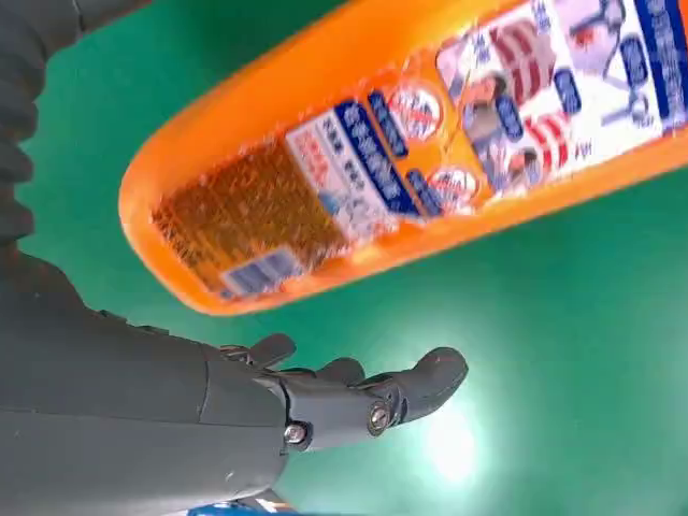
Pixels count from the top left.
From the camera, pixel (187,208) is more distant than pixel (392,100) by 3.5 cm.
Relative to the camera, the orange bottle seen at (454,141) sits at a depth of 12.5 cm.
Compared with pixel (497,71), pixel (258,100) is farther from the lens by 2.6 cm.
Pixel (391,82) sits 12.2 cm from the camera.
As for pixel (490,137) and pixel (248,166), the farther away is pixel (248,166).
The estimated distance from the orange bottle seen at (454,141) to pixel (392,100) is 2.0 cm.
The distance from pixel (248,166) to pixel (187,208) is 2.9 cm.
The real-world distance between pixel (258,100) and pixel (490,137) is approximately 6.8 cm.
